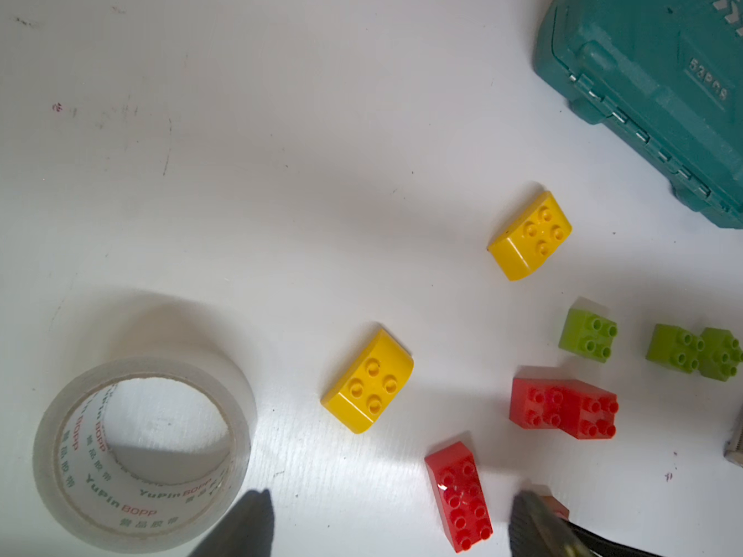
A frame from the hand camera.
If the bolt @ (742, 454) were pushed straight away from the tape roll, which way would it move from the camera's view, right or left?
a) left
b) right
b) right
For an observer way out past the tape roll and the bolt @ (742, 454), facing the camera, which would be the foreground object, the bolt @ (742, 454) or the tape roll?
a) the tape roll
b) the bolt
b) the bolt
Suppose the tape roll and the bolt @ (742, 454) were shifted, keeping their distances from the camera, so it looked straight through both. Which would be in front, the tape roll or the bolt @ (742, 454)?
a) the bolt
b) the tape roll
b) the tape roll
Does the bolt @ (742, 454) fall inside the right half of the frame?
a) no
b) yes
b) yes
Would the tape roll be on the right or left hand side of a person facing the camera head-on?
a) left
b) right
b) right
